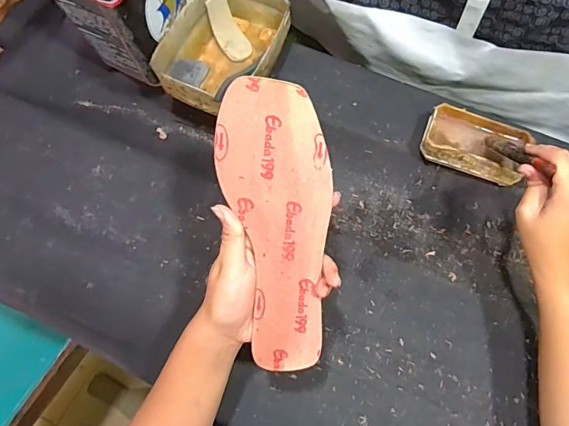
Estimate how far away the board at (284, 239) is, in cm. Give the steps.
Endpoints: (253, 77), (311, 367)
Actual size ≈ 23.7 cm
Size in the image = √((311 - 253)² + (367 - 77)²) = 296 px
Focal length ≈ 420 px
Distance = focal length · actual size / size in the image = 420 · 23.7 / 296 = 33.6 cm
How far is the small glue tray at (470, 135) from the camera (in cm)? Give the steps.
Endpoints: (420, 142), (521, 177)
Actual size ≈ 13.6 cm
Size in the image = √((521 - 420)² + (177 - 142)²) = 107 px
Distance = focal length · actual size / size in the image = 420 · 13.6 / 107 = 53.4 cm
